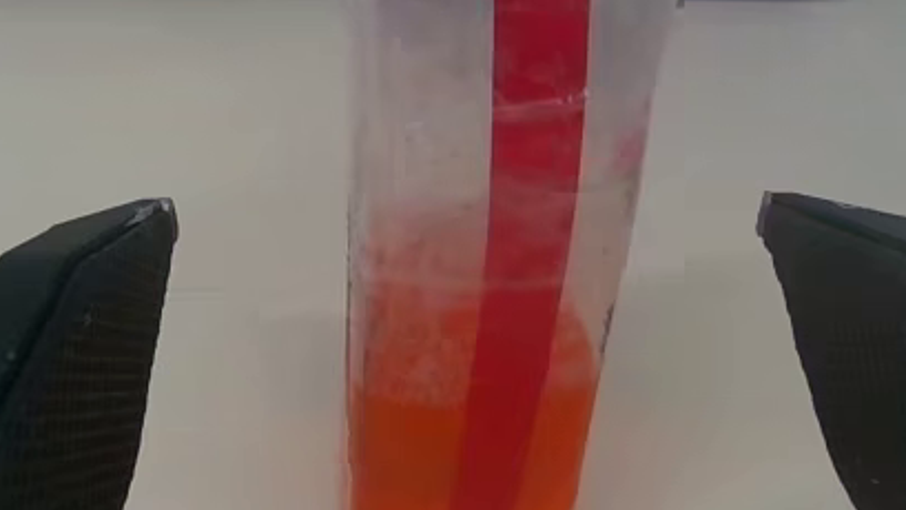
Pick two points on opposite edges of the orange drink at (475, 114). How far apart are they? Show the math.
Real size ≈ 4.4 cm
Edge pixels: (351, 115), (650, 114)
Size in pixels = √((650 − 351)² + (115 − 114)²) = 299 px
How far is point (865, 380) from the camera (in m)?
0.082
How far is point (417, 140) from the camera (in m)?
0.124
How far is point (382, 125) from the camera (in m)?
0.125
